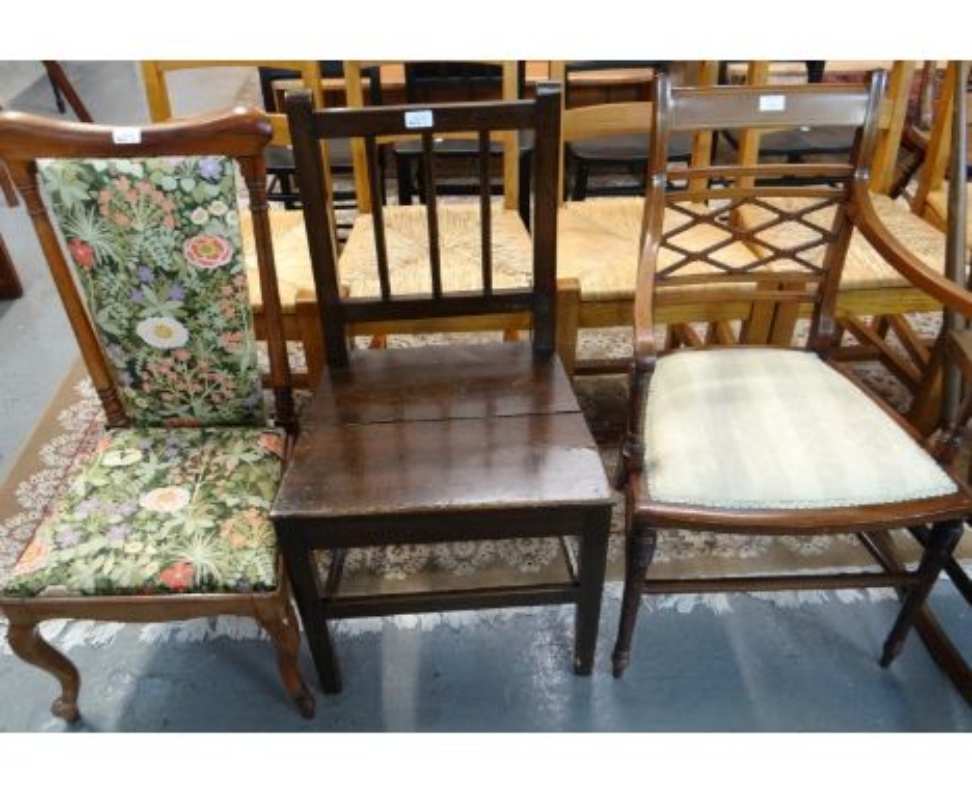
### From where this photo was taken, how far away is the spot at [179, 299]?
1.35 meters.

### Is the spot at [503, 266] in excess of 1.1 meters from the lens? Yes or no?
Yes.

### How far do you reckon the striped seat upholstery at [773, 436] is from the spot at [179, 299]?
0.87 meters.

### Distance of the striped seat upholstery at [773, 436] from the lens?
1.35 meters.

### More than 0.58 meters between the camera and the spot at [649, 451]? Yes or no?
Yes.

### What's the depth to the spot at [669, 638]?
1.56 meters.

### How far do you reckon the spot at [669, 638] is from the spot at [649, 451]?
0.38 meters.

